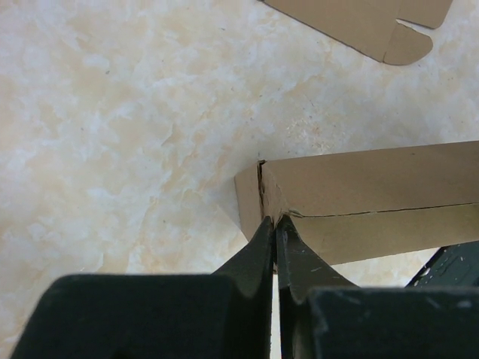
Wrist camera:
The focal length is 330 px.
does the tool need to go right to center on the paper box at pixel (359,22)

Yes

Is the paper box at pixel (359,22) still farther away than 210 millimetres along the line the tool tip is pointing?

Yes

